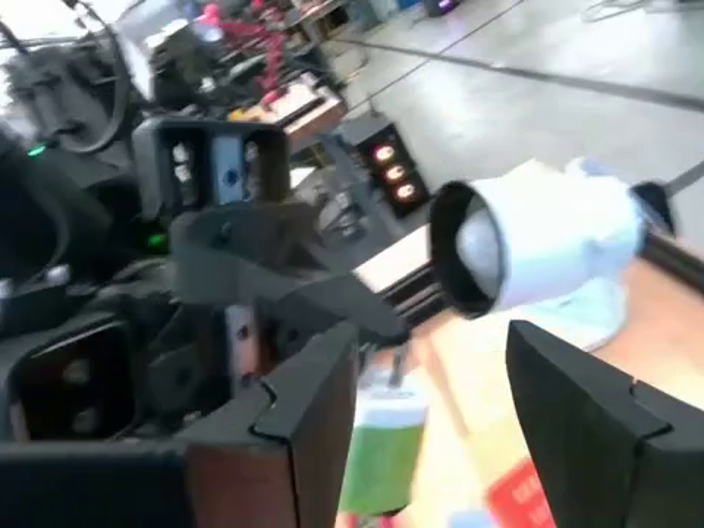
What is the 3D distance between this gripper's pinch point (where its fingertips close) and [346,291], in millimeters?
52

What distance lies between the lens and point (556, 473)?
0.259 feet

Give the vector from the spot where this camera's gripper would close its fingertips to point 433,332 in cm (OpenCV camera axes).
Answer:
(7.2, 5.8, 41.9)

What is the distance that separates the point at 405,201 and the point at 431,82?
7.269 feet

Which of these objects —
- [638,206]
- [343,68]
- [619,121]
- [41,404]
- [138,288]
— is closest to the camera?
[41,404]

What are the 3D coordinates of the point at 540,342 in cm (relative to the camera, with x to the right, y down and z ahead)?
(3.6, 1.5, 8.8)

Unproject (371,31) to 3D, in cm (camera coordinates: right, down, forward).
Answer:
(26.3, -297.2, 604.5)

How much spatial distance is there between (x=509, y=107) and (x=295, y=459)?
3215 millimetres

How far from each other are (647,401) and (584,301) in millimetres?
390

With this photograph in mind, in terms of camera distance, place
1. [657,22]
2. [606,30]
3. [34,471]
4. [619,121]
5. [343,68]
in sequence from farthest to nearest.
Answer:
[343,68] > [606,30] > [657,22] > [619,121] > [34,471]

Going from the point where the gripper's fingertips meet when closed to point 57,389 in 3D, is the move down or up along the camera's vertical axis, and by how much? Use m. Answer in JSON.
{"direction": "down", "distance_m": 0.023}

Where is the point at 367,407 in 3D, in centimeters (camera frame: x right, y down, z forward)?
(0.5, 4.0, 13.4)

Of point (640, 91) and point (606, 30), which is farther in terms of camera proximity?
point (606, 30)

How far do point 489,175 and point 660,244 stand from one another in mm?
2103

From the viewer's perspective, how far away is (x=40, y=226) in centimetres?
20.9

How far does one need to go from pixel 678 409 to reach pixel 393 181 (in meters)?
2.460

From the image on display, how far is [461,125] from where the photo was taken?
314.4cm

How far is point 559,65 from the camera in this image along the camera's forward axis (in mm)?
3041

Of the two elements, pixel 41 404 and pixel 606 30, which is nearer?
pixel 41 404

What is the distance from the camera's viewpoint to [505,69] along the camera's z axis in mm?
3522

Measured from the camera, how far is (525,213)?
0.329m

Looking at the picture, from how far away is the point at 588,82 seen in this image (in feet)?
8.691

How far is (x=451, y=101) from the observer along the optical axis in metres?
3.609

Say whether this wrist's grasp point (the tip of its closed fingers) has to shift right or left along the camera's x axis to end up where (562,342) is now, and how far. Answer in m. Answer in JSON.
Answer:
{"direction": "right", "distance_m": 0.020}

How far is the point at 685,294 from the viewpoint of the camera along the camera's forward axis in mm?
387

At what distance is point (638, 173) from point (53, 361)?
2.124m
